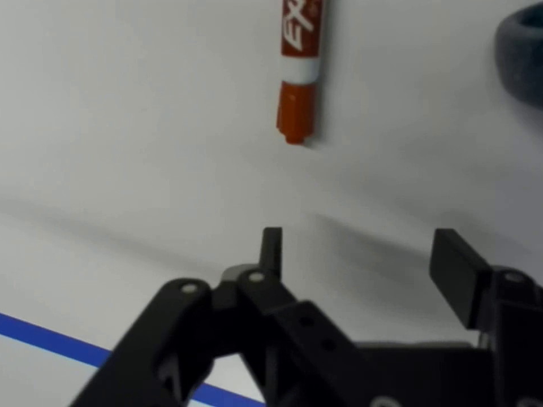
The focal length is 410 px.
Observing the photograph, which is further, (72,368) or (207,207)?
(72,368)

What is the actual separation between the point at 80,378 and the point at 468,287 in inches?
11.88

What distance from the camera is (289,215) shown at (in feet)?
0.721

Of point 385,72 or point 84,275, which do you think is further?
point 84,275

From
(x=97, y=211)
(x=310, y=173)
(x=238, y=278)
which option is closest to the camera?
(x=238, y=278)

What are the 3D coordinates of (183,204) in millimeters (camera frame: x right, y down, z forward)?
(-48, 0, 228)

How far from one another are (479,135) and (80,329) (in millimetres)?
278

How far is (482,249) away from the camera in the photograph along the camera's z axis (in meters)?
0.210

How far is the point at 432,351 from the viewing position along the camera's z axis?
0.094m

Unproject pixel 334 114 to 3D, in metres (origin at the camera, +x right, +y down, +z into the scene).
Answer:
(0.029, -0.041, 0.190)

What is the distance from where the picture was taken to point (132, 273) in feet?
0.849

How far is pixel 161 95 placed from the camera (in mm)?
200

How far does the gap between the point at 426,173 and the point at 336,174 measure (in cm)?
4.2

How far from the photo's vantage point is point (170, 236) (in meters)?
0.240

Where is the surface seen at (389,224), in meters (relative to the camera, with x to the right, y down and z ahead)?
(0.061, 0.011, 0.212)

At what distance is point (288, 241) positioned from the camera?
22.8cm

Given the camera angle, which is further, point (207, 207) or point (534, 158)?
point (207, 207)

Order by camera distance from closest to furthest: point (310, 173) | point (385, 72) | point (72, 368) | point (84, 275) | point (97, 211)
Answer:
point (385, 72) < point (310, 173) < point (97, 211) < point (84, 275) < point (72, 368)

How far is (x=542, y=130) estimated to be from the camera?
17.8 cm

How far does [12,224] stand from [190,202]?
4.66 inches

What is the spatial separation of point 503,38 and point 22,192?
0.248 meters

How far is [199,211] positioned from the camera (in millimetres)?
228

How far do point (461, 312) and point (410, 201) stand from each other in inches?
3.02
